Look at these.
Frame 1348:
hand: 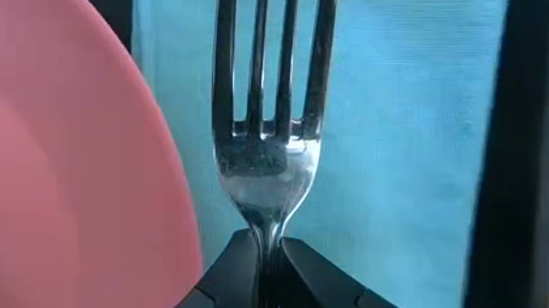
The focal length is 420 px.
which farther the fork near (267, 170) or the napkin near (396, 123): The napkin.
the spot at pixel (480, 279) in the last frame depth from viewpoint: 156 millimetres.
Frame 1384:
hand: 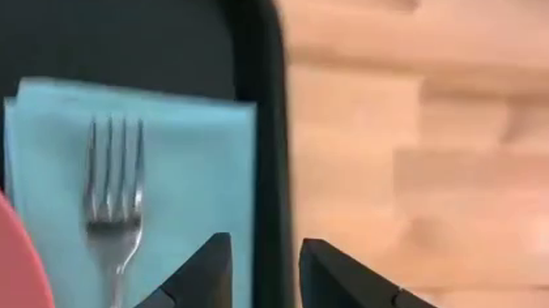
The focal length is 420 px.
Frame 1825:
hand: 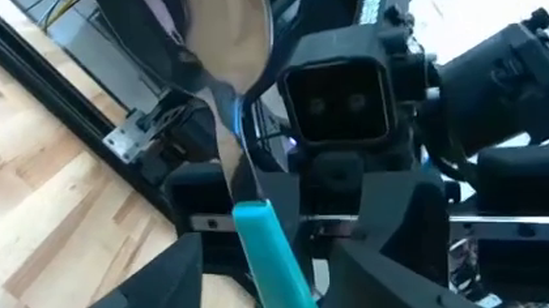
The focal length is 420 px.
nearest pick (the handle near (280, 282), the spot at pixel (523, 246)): The handle near (280, 282).
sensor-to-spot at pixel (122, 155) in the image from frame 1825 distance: 601 millimetres.
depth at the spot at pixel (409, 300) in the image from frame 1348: 153 millimetres.
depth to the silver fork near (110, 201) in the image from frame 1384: 193 millimetres.
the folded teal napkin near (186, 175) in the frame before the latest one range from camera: 208 millimetres.
